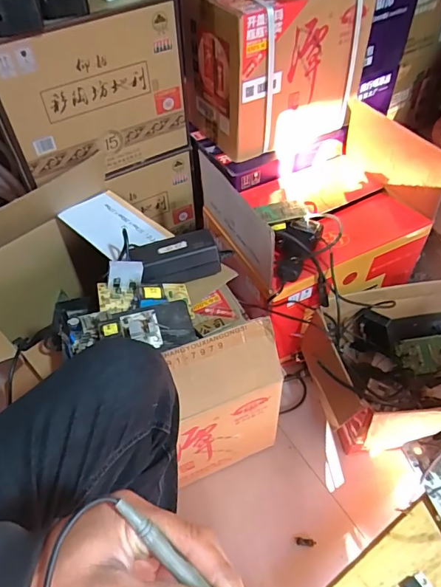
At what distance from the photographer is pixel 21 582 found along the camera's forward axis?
21.7 centimetres

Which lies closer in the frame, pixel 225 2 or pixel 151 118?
pixel 225 2

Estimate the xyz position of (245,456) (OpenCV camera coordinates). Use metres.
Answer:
(0.049, 0.324, 0.858)

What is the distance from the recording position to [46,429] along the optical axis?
42.8 cm

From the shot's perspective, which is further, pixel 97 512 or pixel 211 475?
pixel 211 475

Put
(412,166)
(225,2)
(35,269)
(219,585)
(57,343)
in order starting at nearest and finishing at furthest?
(219,585)
(57,343)
(225,2)
(412,166)
(35,269)

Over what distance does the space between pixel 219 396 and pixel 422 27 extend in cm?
125.6

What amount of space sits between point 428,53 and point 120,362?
1406 millimetres

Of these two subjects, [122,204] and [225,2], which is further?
[122,204]

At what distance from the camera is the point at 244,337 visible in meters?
0.61

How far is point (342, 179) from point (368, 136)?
0.337 ft

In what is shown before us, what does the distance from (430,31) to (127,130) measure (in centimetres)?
97.4

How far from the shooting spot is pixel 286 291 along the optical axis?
803 millimetres

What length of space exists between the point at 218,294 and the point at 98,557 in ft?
1.81

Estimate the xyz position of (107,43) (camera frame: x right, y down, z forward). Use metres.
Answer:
(-0.208, -0.458, 0.793)

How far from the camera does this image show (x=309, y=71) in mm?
902

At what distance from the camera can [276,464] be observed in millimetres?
860

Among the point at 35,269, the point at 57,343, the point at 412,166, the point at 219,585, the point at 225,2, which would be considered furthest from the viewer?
the point at 35,269

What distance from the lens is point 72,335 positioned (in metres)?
0.60

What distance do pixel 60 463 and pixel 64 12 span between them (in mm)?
752

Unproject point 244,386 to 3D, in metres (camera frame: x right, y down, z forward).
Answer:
(0.034, 0.137, 0.635)

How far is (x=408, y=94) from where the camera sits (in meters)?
1.45

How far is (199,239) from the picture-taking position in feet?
2.46
